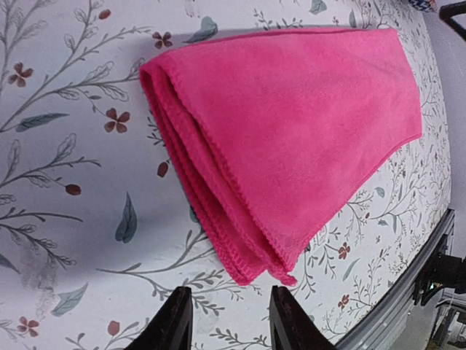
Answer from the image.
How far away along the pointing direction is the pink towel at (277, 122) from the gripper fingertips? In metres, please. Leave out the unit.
0.079
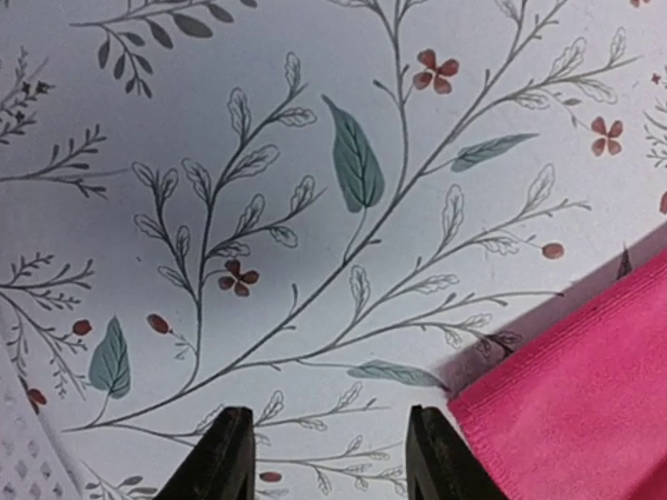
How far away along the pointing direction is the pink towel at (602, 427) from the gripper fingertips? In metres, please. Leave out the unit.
0.028
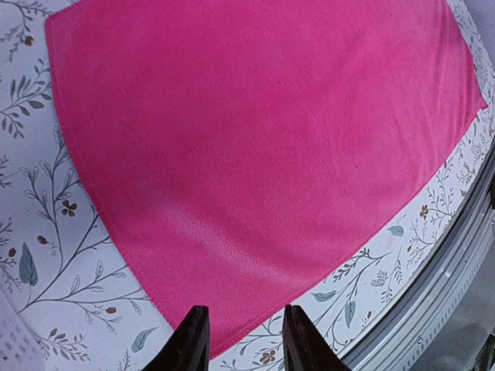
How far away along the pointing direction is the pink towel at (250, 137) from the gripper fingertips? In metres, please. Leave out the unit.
0.125
